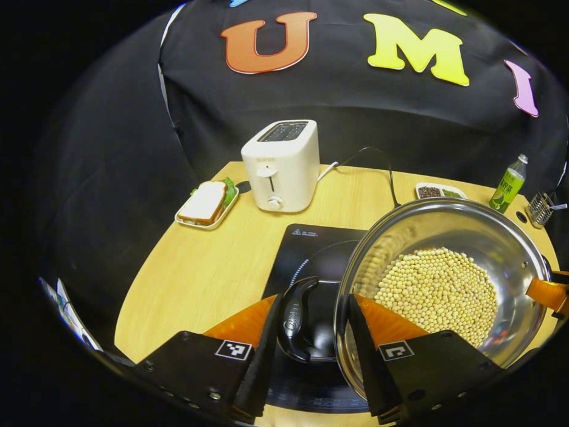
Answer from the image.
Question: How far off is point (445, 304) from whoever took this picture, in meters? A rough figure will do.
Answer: 0.13 m

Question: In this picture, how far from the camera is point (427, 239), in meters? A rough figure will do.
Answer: 0.18 m

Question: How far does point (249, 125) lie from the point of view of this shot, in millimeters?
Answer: 560 mm

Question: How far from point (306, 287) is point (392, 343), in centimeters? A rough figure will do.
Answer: 9 cm

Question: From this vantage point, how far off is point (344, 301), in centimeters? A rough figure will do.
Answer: 12 cm

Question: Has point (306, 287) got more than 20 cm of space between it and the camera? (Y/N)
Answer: N

